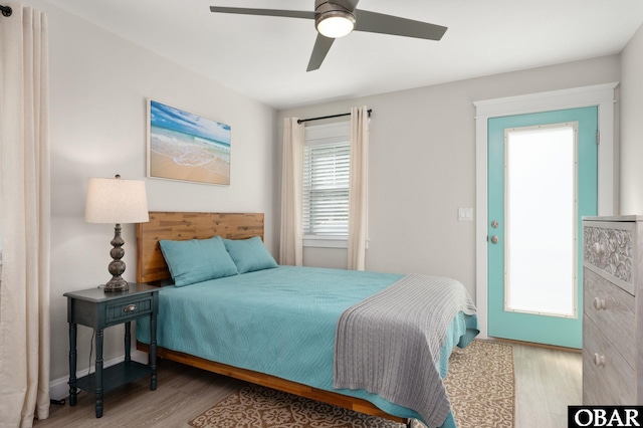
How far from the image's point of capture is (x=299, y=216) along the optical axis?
4.43m

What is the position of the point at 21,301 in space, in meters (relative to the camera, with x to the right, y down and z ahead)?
(-1.74, 0.51, 2.03)

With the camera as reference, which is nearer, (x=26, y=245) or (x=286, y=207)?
(x=26, y=245)

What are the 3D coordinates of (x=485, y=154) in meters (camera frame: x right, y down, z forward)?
(1.64, -0.60, 3.50)

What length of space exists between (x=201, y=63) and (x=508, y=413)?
3.63 meters

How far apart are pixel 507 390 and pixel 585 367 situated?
0.59m

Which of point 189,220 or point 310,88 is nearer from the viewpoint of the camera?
point 189,220

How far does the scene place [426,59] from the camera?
10.4ft

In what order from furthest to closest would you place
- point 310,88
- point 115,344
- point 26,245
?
1. point 310,88
2. point 115,344
3. point 26,245

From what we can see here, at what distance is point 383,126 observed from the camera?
402cm

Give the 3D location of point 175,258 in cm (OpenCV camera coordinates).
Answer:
(-120, 37, 288)

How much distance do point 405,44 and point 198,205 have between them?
2393 millimetres

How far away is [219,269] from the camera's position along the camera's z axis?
121 inches

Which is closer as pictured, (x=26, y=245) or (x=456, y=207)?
(x=26, y=245)

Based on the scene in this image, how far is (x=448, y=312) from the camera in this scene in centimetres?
220

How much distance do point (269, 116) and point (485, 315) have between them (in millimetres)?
3411

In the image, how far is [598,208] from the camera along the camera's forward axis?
3070 millimetres

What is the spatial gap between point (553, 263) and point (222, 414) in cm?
305

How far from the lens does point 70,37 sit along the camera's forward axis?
8.05 feet

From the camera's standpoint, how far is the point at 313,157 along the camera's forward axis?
451 centimetres

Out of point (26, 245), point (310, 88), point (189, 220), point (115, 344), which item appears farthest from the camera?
point (310, 88)

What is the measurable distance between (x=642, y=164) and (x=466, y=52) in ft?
5.11

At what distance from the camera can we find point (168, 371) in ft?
9.04
